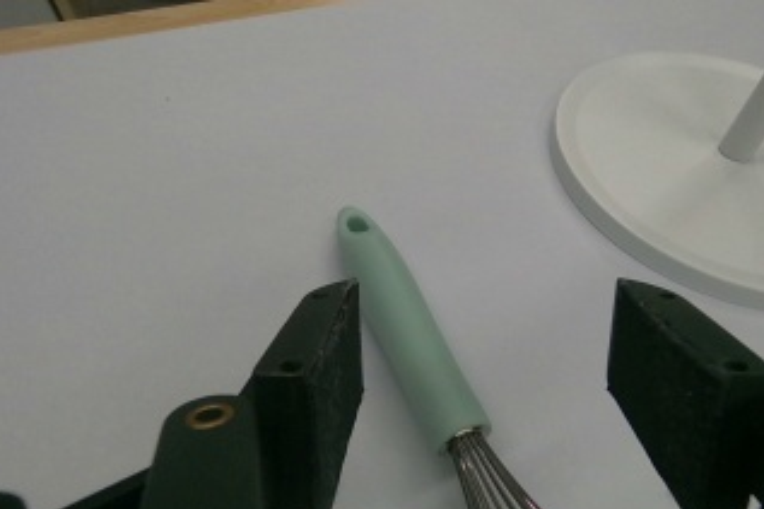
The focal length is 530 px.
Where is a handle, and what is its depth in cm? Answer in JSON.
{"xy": [444, 404], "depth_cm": 17.4}
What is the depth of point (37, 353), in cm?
20.2
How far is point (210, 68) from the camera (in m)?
0.324
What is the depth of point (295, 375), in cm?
7.0
